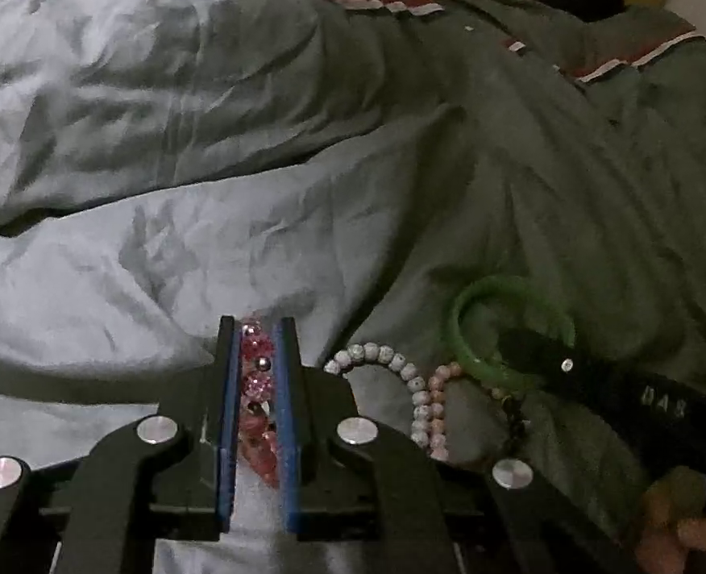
> How far away from the viewer does the point at (116,473) sit? Roughly is fine.
7 cm
> what is distance of the point at (374,147) to the camera
Roughly is fine.
27 cm
> closer one? the point at (234,68) / the point at (91,386)
The point at (91,386)
> Checking: how far is the point at (322,12) from my camera right now? Roughly is fine.
30 cm
> Quick one: the point at (126,224) or the point at (324,132), which is farther out from the camera?
The point at (324,132)
